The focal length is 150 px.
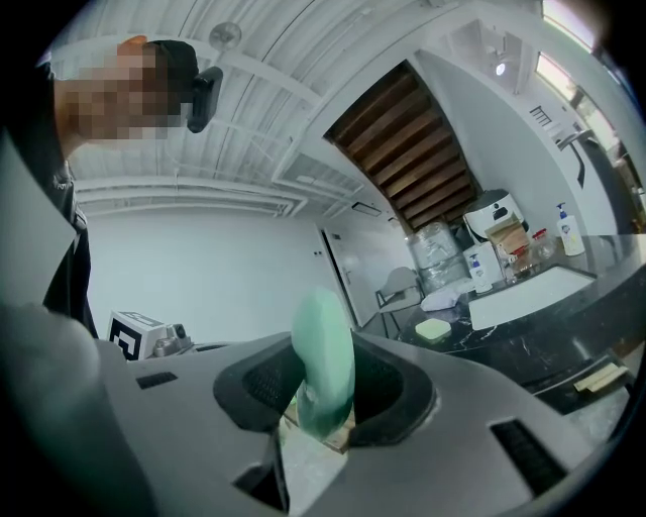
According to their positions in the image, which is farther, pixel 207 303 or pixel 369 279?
pixel 369 279

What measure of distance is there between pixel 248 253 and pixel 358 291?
79.68 inches

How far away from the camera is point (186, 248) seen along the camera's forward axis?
1404mm

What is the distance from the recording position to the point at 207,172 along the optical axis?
1.480m

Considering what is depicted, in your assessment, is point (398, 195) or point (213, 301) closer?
point (213, 301)

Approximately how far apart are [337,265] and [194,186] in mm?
2453

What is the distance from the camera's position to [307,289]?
2.228m

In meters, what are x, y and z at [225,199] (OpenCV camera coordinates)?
(-1.336, -0.797, 1.815)

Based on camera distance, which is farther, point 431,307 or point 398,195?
point 398,195

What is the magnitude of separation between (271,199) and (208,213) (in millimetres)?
876

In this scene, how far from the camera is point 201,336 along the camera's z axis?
1199mm

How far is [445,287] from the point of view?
1.232 meters

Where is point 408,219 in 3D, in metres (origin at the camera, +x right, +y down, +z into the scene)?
(1.453, -0.647, 2.373)

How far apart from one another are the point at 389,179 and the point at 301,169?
4.193ft

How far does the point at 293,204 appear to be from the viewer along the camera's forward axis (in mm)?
2299

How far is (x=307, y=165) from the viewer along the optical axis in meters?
2.052

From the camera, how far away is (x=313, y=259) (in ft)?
8.296

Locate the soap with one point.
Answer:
(323, 358)
